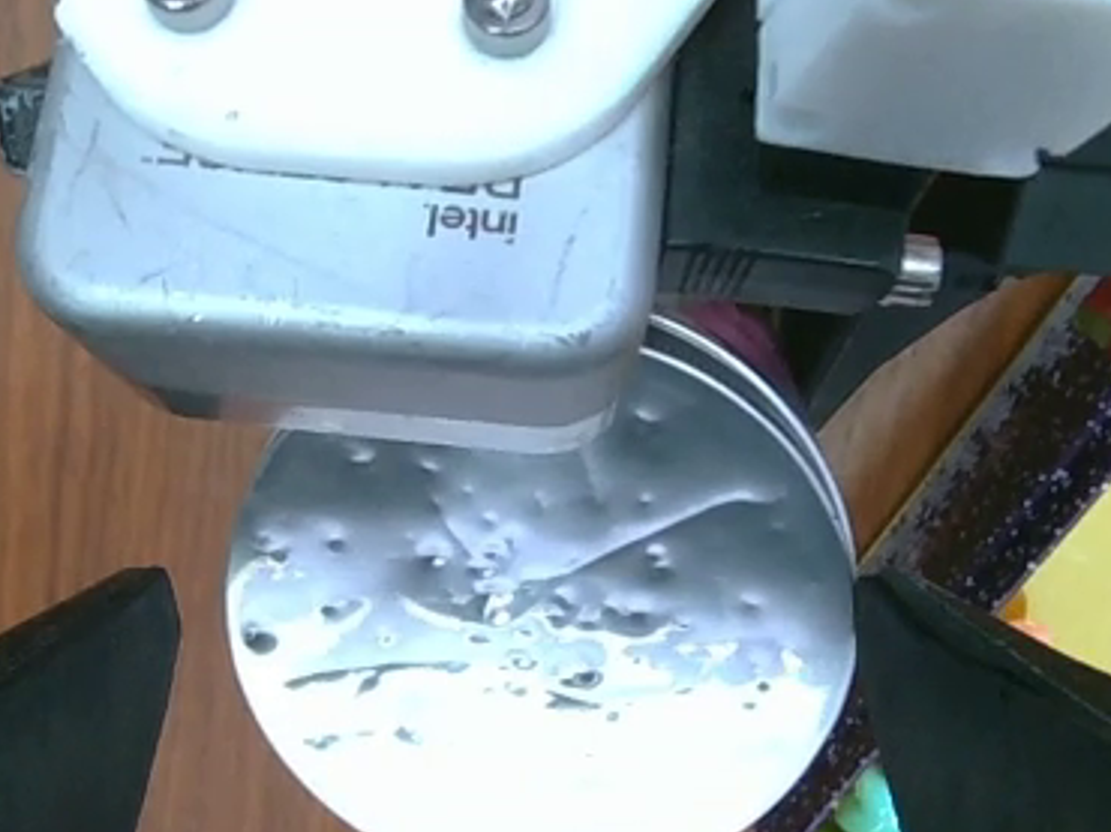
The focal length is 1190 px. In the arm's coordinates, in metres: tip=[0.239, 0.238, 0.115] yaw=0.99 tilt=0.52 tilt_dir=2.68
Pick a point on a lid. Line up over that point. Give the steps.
Lid: pixel (541, 674)
Where the gripper would land: (511, 572)
Error right in the picture ~ 0.004 m
Error up in the picture ~ -0.015 m
Picture right, in the arm's axes = (cos(yaw), sin(yaw)) = (cos(0.99), sin(0.99)) = (0.549, 0.836)
Picture up, in the arm's axes = (-sin(yaw), cos(yaw)) = (-0.836, 0.549)
Move = error right * picture right + error up * picture up = 0.004 * (0.549, 0.836) + (-0.015) * (-0.836, 0.549) = (0.015, -0.005) m
Goal = tip + move = (0.239, 0.238) + (0.015, -0.005) = (0.254, 0.233) m
Length of the move = sqrt(0.015**2 + (-0.005)**2) = 0.016 m
Lined up to begin with (within 0.02 m)? 0.016 < 0.02, so yes
